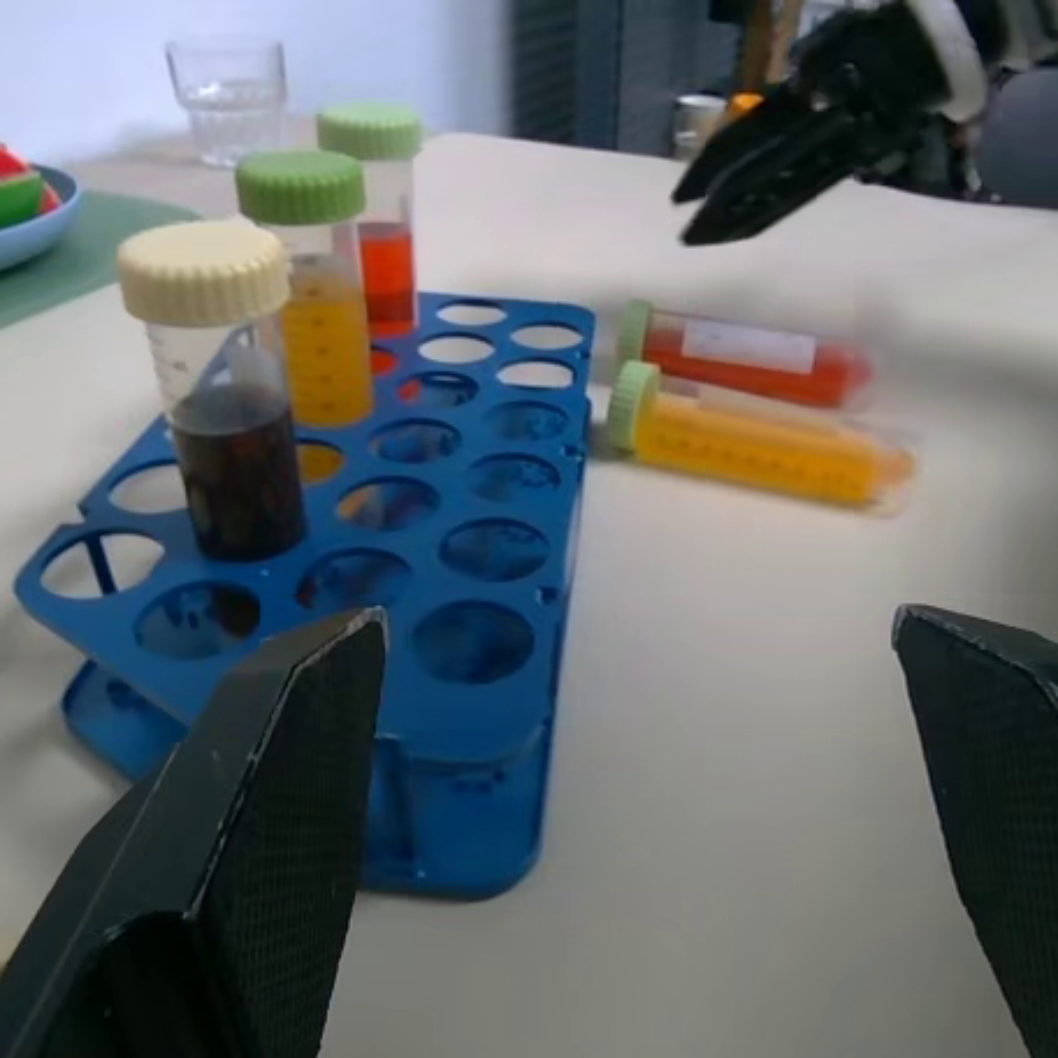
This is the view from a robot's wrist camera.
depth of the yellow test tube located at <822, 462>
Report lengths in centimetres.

33.4 cm.

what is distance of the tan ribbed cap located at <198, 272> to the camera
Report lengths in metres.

0.189 m.

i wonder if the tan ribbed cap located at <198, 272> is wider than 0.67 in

Yes.

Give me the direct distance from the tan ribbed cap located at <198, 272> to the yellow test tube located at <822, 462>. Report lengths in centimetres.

22.5 cm.

